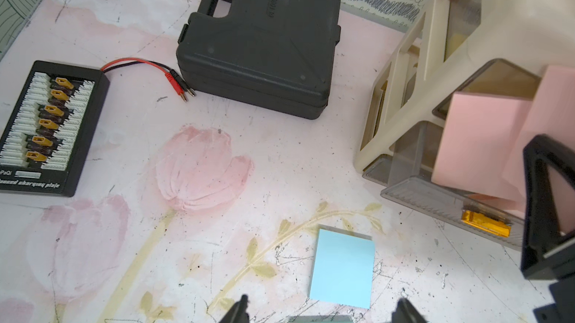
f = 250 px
Estimate the left/right move needed to align the gripper with the black charging board located at (55, 173). I need it in centimeters.
Answer:
left 27.5 cm
In this wrist-cam shot, should you move up or down to point straight at the black case located at (256, 57)?
Answer:
up
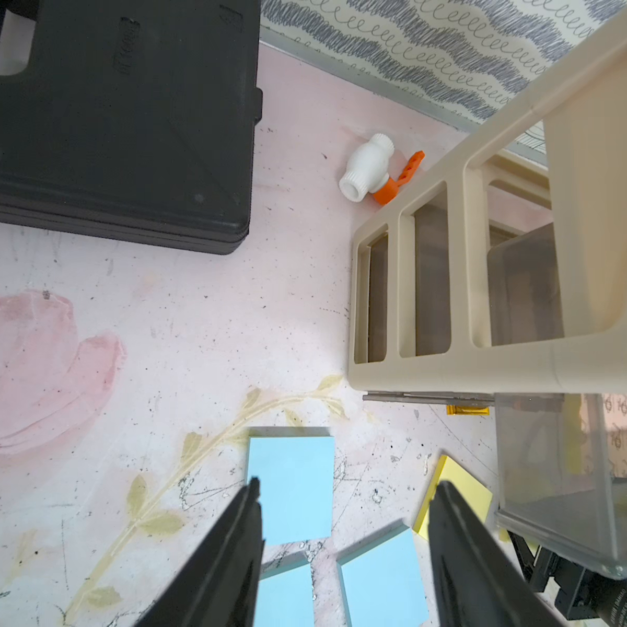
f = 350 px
Estimate the left/right move needed to align the gripper with the white valve located at (366, 177). I need it in centimeters.
Answer:
right 2.0 cm
In this wrist-cam shot, should you move up or down to point straight at the white valve located at (366, 177)?
Answer:
up
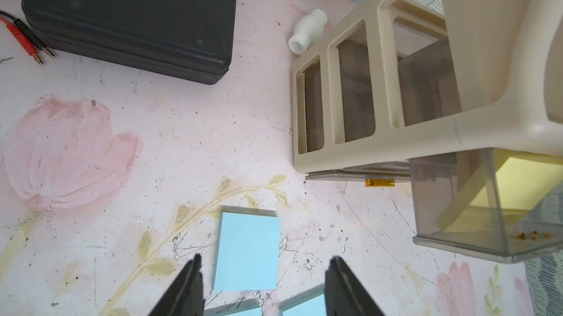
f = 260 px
Estimate the left/right move needed to align the gripper with the black case located at (137, 4). I need it in centimeters.
Answer:
left 12.4 cm
In this wrist-cam shot, should you move up or down to point straight at the white valve located at (309, 27)?
Answer:
up
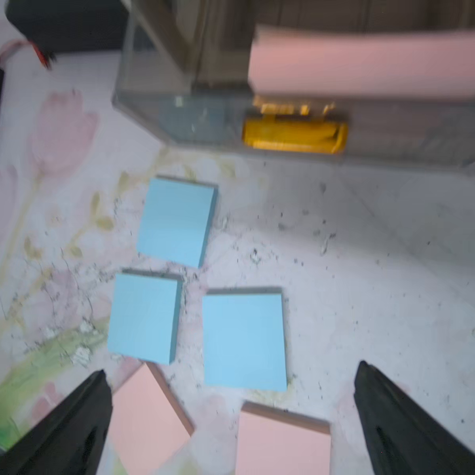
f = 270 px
Estimate the left/right move needed to align the gripper with the salmon-pink square paper sticky note located at (283, 442). I need it in centimeters.
Answer:
right 4.3 cm
In this wrist-cam shot, should you move up or down to point straight at the salmon-pink square paper sticky note located at (283, 442)?
Answer:
down
